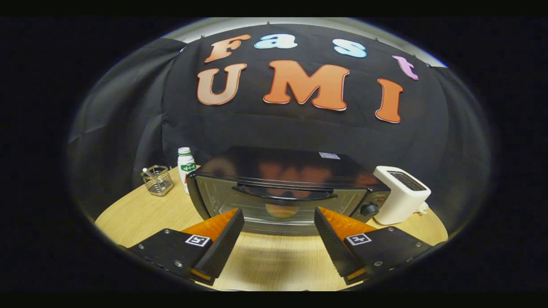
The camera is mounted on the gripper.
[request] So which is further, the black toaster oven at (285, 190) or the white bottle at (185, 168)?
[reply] Of the black toaster oven at (285, 190) and the white bottle at (185, 168), the more remote from the camera is the white bottle.
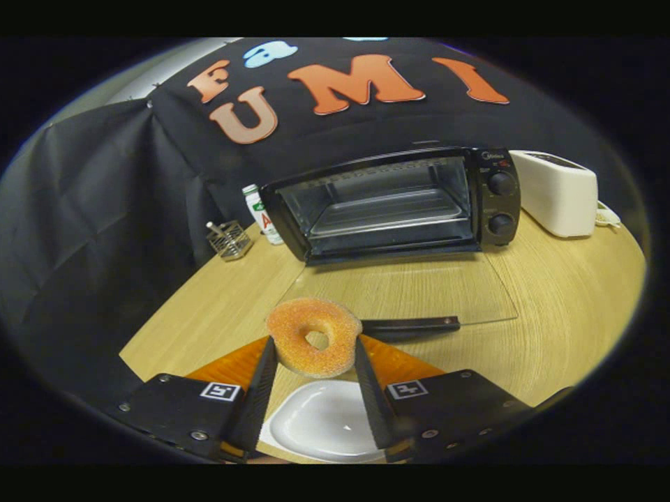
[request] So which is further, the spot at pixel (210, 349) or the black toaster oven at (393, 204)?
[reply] Of the spot at pixel (210, 349) and the black toaster oven at (393, 204), the more remote from the camera is the black toaster oven at (393, 204).
